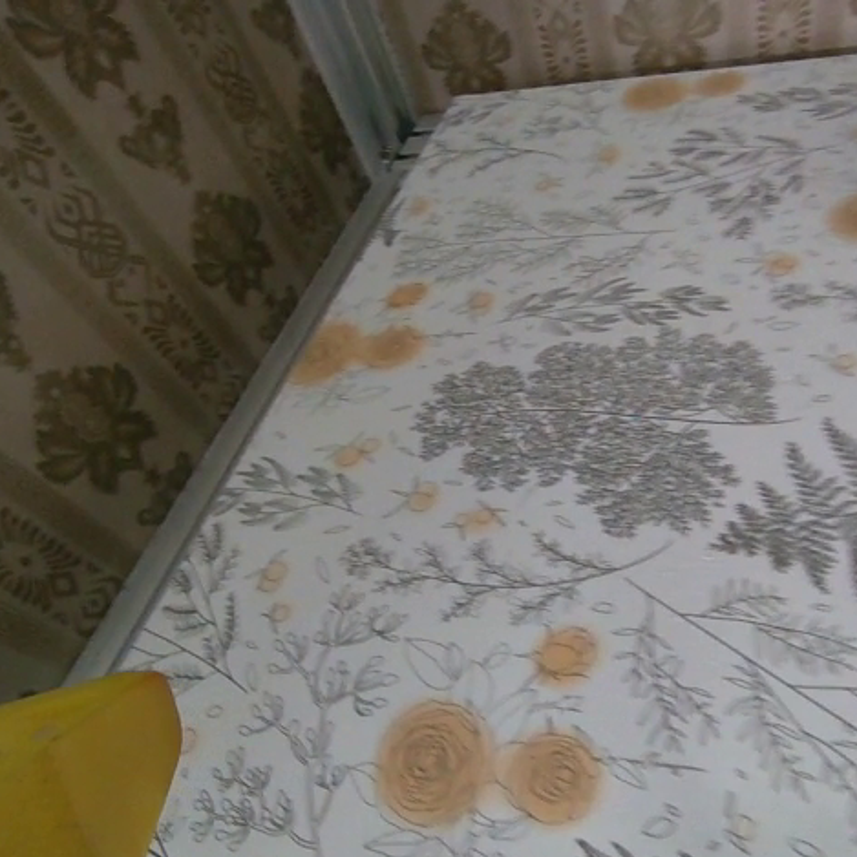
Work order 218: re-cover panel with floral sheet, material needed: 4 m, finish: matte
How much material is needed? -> The work order calls for 4 m of material.
how much further does the gripper need to advance to be level with the metal wall rail near (267, 391) -> 11.0 in
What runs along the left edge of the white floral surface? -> A long grey strip
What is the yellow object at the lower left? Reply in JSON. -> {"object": "gripper finger"}
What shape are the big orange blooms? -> Roughly round
